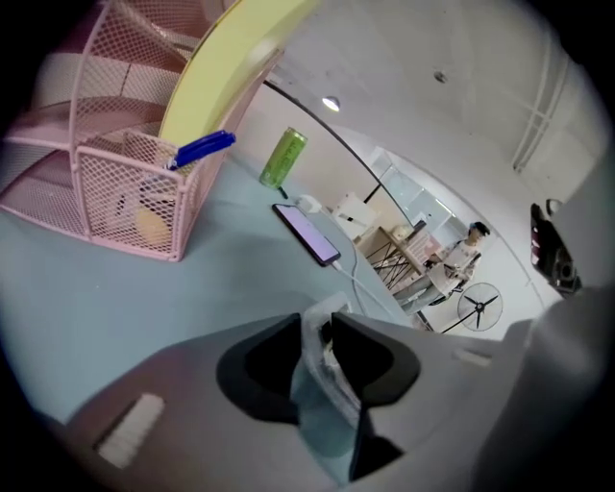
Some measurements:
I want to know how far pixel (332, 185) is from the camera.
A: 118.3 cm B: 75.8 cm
B
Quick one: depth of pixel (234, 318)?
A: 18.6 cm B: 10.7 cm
B
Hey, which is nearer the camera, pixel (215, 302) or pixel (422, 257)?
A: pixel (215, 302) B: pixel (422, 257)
A
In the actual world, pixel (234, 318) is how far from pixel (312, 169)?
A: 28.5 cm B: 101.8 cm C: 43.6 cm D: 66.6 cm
D
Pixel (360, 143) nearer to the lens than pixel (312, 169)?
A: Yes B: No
B
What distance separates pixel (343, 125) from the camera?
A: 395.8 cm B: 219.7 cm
A
